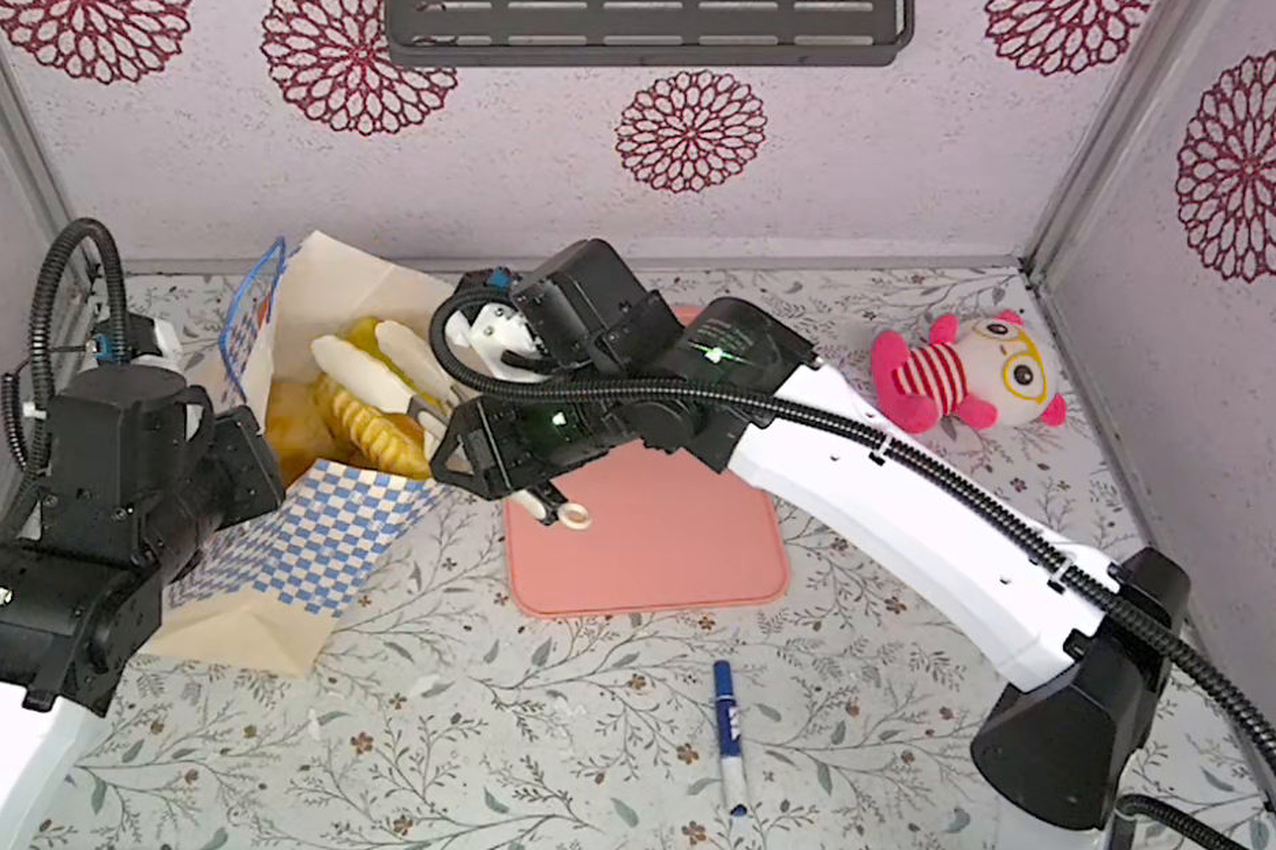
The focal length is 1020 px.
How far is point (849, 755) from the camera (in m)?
0.874
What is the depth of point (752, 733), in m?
0.881
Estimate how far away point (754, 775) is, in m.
0.856
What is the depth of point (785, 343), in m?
0.536
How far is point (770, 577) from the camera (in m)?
0.968
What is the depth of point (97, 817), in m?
0.835
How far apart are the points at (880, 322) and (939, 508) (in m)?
0.752
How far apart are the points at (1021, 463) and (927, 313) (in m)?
0.217
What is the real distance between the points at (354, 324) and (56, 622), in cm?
48.6
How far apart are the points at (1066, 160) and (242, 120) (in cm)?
94.2
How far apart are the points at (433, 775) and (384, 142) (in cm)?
67.3
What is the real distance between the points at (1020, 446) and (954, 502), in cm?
66.8
